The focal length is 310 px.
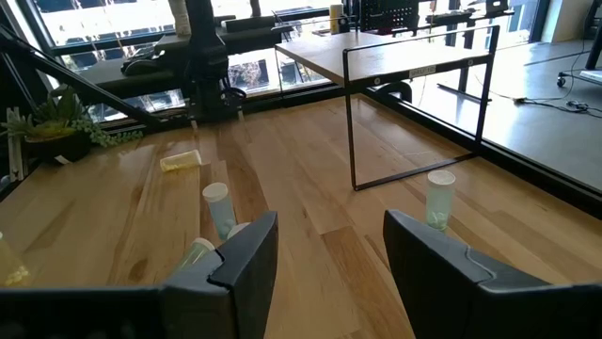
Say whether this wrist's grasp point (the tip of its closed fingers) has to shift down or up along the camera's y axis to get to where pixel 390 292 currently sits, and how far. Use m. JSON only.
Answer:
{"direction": "down", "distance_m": 0.091}

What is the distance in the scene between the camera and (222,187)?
337 millimetres

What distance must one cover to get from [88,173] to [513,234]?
65.3 cm

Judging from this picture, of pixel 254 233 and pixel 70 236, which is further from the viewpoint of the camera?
pixel 70 236

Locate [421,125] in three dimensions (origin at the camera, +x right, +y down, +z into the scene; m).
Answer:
(0.214, -0.082, 0.568)

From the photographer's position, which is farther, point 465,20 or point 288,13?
point 288,13

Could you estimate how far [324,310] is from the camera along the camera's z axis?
26.2 cm

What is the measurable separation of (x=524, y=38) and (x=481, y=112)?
17.630 feet

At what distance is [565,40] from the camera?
4.38m

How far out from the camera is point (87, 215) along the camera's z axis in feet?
1.40

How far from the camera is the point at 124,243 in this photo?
36.6cm

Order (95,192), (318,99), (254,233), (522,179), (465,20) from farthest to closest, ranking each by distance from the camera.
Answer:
(465,20) → (318,99) → (95,192) → (522,179) → (254,233)

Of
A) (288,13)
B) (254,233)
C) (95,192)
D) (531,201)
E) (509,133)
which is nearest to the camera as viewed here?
(254,233)

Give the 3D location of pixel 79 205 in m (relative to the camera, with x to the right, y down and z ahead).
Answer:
(-0.343, 0.054, 0.453)

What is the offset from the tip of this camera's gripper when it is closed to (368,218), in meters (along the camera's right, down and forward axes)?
(0.061, 0.039, 0.249)

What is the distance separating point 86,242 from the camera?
376mm

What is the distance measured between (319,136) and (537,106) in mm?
2952

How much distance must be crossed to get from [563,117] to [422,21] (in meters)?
1.38

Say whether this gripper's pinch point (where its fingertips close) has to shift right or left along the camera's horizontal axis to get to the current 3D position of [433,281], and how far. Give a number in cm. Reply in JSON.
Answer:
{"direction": "right", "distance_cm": 2.0}

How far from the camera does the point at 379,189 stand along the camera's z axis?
1.333 feet

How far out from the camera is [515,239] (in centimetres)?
30.5

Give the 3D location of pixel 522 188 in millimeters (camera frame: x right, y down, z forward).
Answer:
(267, 24, 374)

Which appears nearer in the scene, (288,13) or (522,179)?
(522,179)

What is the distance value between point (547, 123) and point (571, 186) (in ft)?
8.57

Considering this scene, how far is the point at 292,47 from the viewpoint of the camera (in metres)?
0.60

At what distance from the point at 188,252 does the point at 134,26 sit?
147.91 inches

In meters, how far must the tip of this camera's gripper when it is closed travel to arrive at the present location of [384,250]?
0.22
